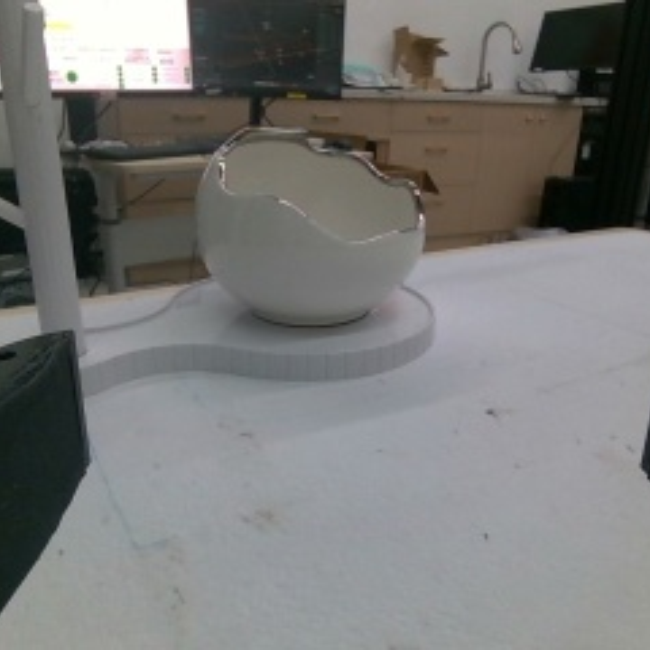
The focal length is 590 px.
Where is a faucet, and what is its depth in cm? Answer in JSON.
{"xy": [483, 74], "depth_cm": 317.3}
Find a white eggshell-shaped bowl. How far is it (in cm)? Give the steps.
Location: (288, 253)
Endpoints: (200, 182), (399, 281)
Apparent size = √((399 − 200)² + (281 − 182)²) = 222 px
Physical size ≈ 12.3 cm
Depth = focal length × physical size / apparent size = 590 × 12.3 / 222 = 32.7 cm
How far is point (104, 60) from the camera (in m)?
1.543
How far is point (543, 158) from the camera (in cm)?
330.9
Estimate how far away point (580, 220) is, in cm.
310.1
